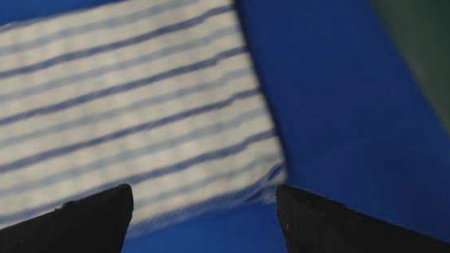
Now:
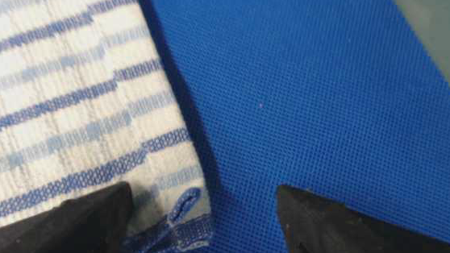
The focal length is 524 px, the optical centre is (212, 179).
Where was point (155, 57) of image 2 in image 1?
[257, 86]
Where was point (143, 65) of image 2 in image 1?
[251, 90]
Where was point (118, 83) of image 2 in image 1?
[235, 100]
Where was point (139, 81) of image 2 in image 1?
[247, 100]
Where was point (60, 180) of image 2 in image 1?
[198, 156]
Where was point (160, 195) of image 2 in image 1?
[258, 166]
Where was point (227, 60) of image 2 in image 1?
[301, 91]
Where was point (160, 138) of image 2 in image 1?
[258, 134]
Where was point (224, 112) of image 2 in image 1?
[298, 122]
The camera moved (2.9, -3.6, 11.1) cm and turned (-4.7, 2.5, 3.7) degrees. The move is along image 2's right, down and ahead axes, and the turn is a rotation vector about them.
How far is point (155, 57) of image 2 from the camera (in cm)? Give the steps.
Match in image 1: (257, 86)
Lens distortion: small
With the camera's turn undone = (257, 86) rotated by (4.7, -2.5, -3.7) degrees = (227, 39)
Shift in x = 227 - 155 = 72 px
Pixels from centre = 227 - 212 = 15 px
Depth = (focal length · move right - pixels from centre · move ahead) / shift = (524 · 2.9 - 15 · 11.1) / 72 = (1519.6 - 166.5) / 72 = 1353.1 / 72 = 18.8 cm
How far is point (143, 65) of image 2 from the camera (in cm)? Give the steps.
Match in image 1: (251, 90)
Lens distortion: small
With the camera's turn undone = (251, 90) rotated by (4.7, -2.5, -3.7) degrees = (221, 44)
Shift in x = 221 - 143 = 78 px
Pixels from centre = 221 - 212 = 9 px
Depth = (focal length · move right - pixels from centre · move ahead) / shift = (524 · 2.9 - 9 · 11.1) / 78 = (1519.6 - 99.9) / 78 = 1419.7 / 78 = 18.2 cm
